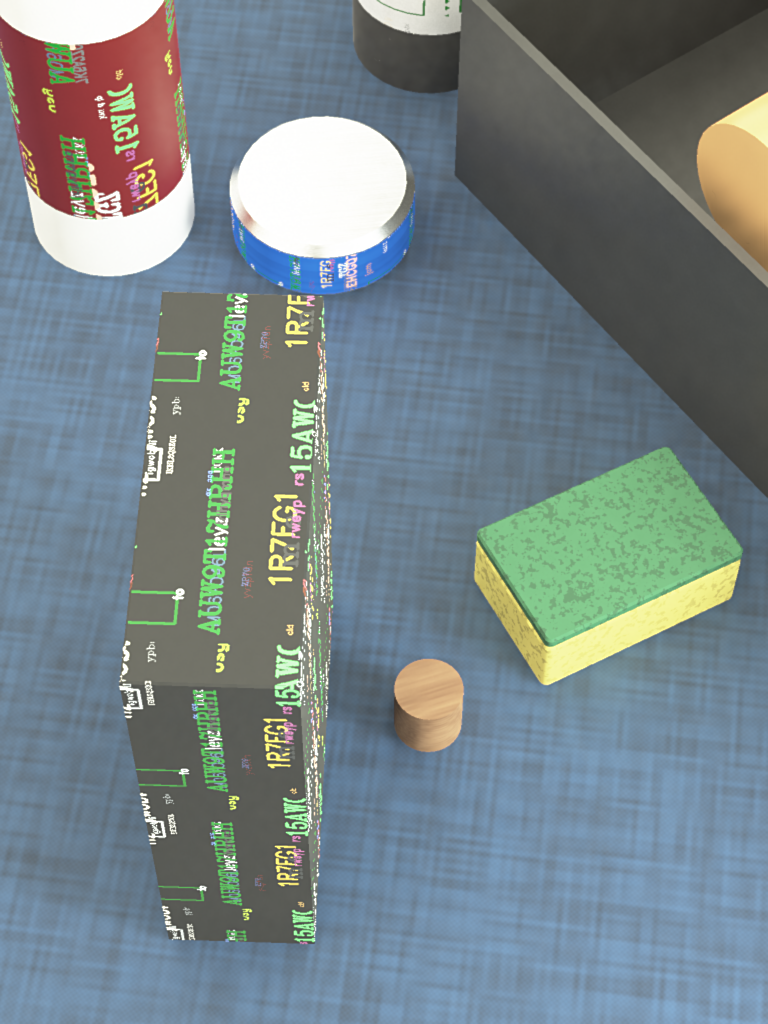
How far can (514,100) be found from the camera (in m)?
1.015

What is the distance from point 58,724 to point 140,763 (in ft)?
0.605

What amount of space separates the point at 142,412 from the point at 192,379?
0.814ft

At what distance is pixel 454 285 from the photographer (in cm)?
106.8

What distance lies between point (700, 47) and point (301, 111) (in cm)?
20.1

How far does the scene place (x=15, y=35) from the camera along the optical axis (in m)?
0.953

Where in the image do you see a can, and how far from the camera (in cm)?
[322,205], 104.8 cm

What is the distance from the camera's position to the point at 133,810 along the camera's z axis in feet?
3.024

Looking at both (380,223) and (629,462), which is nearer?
(629,462)

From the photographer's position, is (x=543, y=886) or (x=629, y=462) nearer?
(x=543, y=886)

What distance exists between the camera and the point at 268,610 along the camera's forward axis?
0.734m

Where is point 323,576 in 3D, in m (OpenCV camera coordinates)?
(-0.023, 0.024, 0.872)

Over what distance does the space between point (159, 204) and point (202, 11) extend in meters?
0.165

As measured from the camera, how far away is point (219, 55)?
1.147m

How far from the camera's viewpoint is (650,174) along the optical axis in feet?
3.108

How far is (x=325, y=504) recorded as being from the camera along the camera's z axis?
0.871 metres

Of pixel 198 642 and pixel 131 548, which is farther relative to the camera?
pixel 131 548

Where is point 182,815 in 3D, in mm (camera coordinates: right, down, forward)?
(-70, 105, 798)

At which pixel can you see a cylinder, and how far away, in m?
(428, 705), 0.917 m
